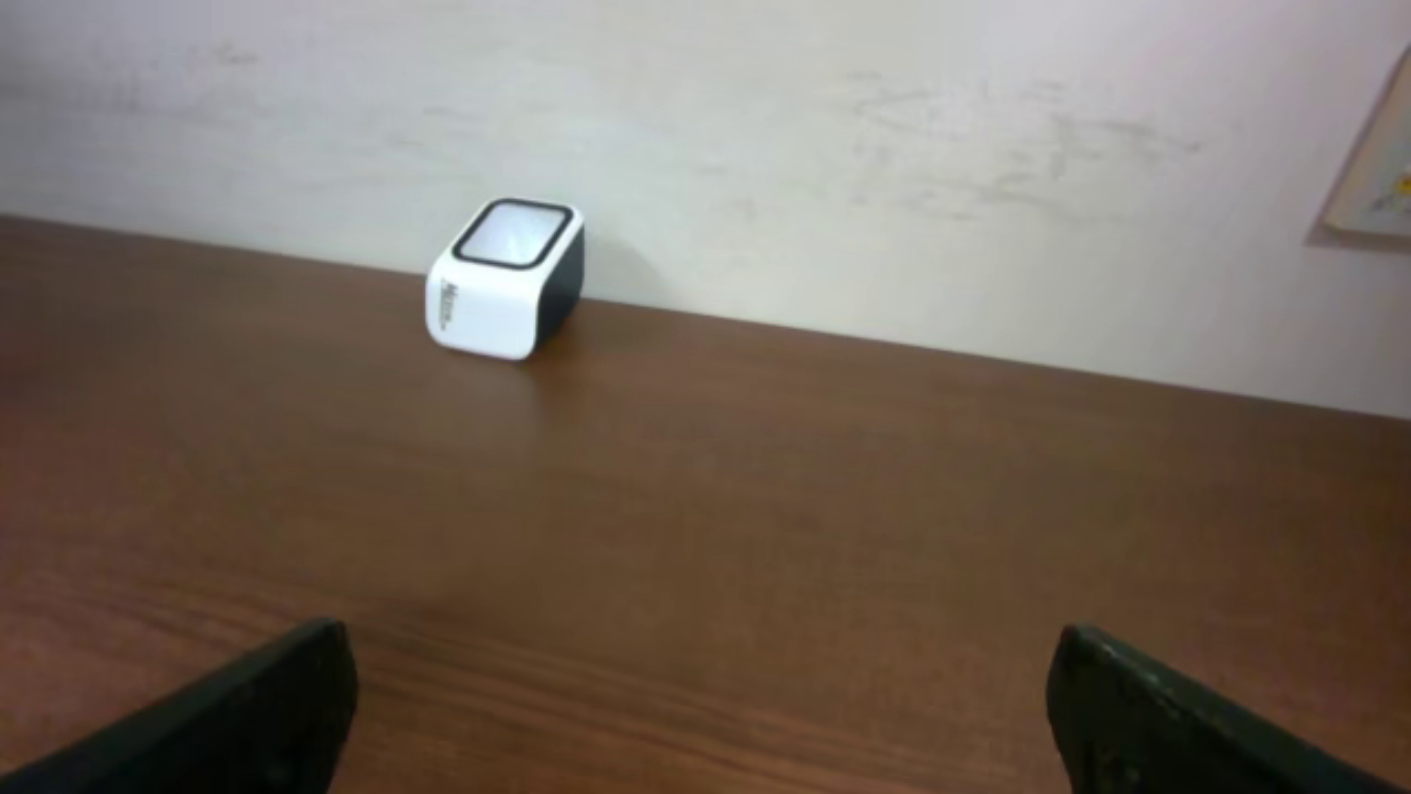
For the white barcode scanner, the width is 0.121 m.
